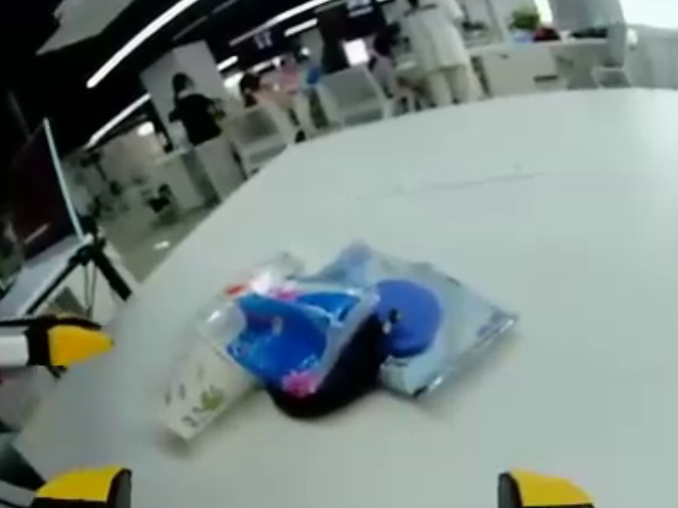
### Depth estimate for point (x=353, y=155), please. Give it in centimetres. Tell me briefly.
Point (x=353, y=155) appears at a camera distance of 88.1 centimetres.

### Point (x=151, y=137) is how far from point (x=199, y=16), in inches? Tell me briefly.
The real-world distance between point (x=199, y=16) and point (x=151, y=137) is approximately 70.5 inches.

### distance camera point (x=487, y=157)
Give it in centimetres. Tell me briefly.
The camera is separated from point (x=487, y=157) by 59.9 centimetres.

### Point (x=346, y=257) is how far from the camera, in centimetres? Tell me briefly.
From the lens, point (x=346, y=257) is about 41.0 centimetres away.

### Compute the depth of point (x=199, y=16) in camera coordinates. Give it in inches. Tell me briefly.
Relative to the camera, point (x=199, y=16) sits at a depth of 155.9 inches.

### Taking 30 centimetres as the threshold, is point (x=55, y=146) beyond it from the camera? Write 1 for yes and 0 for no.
1

